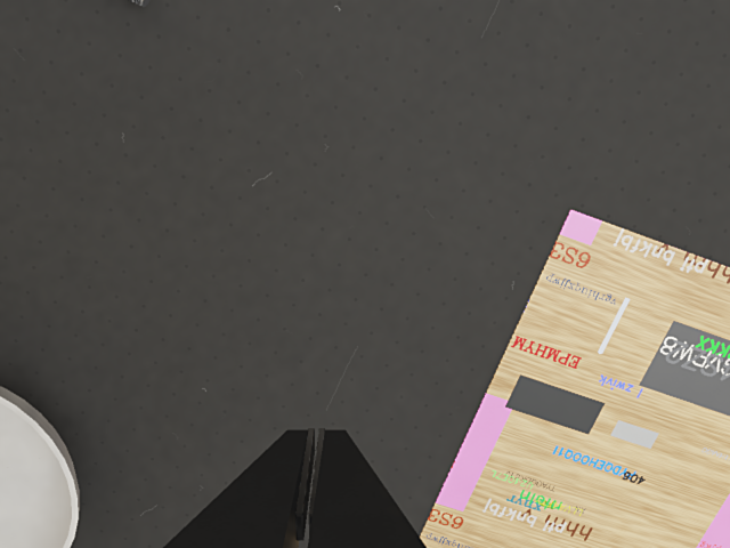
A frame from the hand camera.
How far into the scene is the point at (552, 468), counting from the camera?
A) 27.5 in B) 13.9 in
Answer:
B) 13.9 in
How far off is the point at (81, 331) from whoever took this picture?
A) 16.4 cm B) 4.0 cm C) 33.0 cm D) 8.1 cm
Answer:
C) 33.0 cm
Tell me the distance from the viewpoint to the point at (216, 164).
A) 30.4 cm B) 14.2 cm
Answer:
A) 30.4 cm
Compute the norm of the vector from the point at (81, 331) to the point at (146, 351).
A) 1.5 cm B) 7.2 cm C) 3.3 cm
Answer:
C) 3.3 cm
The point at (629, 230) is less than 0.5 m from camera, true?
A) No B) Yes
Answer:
B) Yes
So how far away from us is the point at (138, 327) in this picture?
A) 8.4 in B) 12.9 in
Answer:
B) 12.9 in
